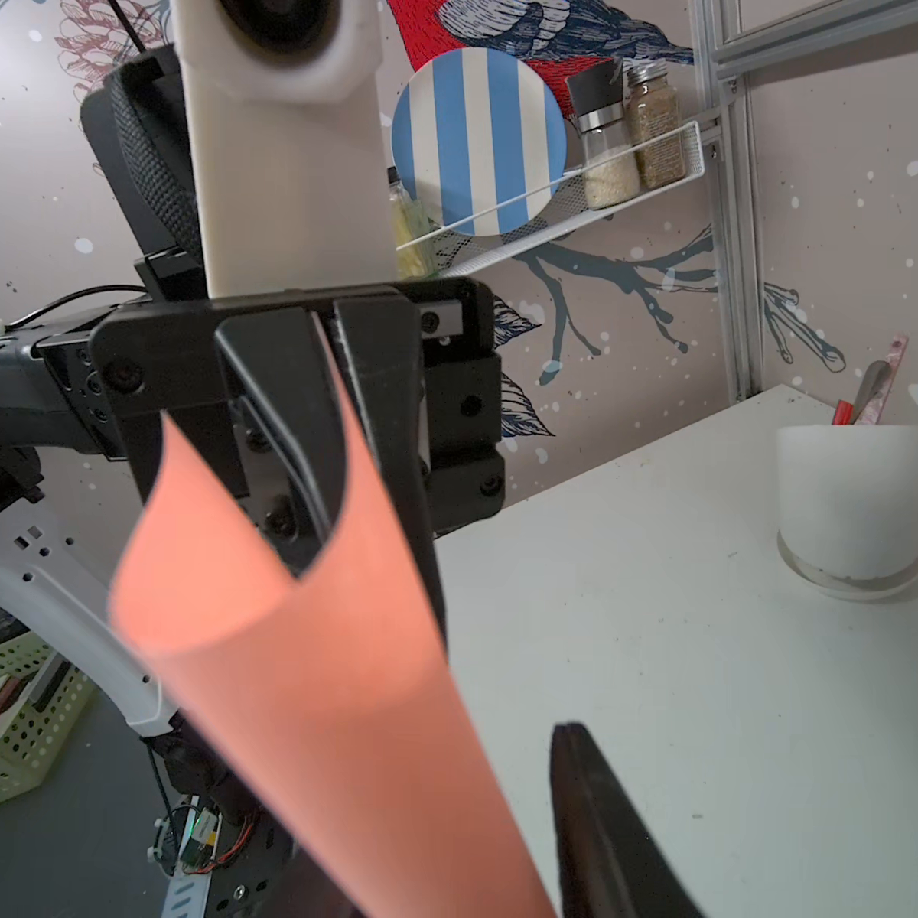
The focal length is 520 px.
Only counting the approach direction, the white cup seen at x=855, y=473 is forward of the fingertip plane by 11 inches.
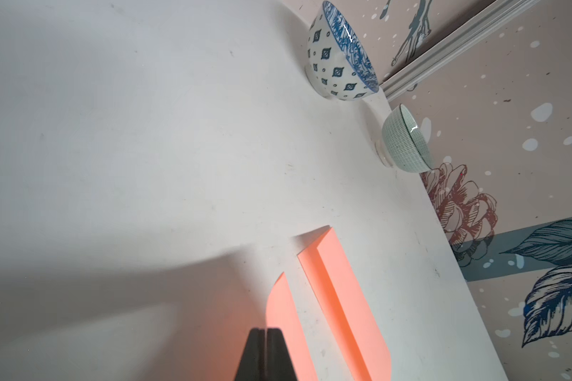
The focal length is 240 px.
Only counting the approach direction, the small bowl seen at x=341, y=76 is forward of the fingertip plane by 9 inches.
